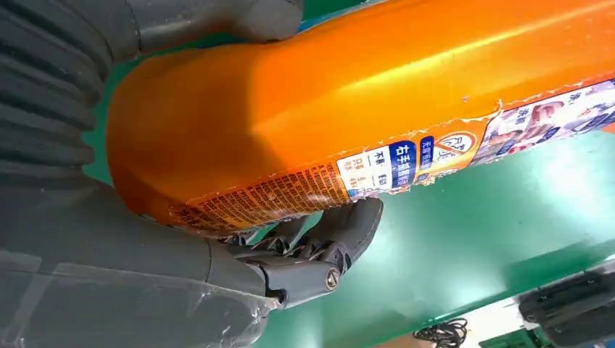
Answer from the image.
Is there a bottle in this image?
Yes
How far away does the spot at (379, 133) sit from the point where this was shot? Give it in m. Reply in plain English.
Close to 0.096 metres.
